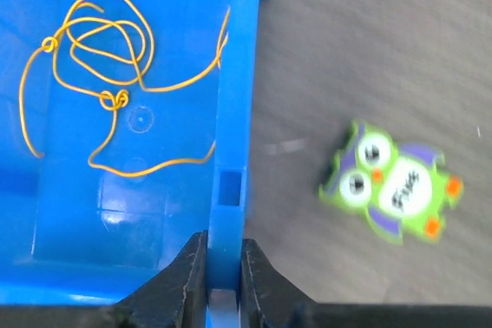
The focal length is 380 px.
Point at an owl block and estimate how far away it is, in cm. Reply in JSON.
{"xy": [389, 186], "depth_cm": 20.7}
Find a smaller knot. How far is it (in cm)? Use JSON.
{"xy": [49, 45], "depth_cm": 23.6}
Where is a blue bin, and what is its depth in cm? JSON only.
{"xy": [0, 226], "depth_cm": 21.1}
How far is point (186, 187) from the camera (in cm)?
23.0
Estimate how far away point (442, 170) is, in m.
0.207
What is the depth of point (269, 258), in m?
0.232
